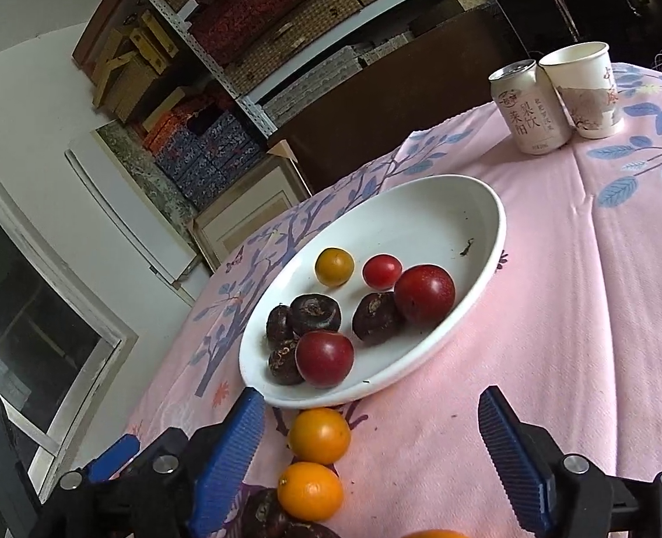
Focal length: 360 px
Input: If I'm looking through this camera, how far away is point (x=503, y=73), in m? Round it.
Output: 0.29 m.
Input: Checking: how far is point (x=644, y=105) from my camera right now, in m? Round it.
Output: 0.22 m.
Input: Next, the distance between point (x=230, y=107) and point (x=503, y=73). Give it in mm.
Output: 1259 mm.
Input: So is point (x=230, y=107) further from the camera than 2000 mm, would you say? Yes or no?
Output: No.
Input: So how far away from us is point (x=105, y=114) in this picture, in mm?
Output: 1401 mm.
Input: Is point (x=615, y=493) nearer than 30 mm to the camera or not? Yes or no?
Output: No.
